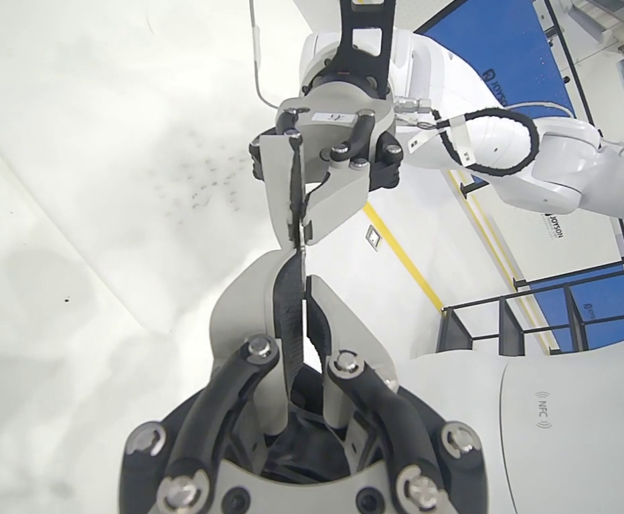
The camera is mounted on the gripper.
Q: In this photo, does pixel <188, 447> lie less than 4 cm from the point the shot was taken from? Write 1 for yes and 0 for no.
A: 0
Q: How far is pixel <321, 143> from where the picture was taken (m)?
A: It's 0.195 m away.
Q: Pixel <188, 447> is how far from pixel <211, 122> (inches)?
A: Somewhere around 14.1 in.
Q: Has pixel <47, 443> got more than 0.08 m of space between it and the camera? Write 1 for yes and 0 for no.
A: 1
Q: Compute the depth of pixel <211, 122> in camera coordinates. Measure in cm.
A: It's 35.8 cm away.
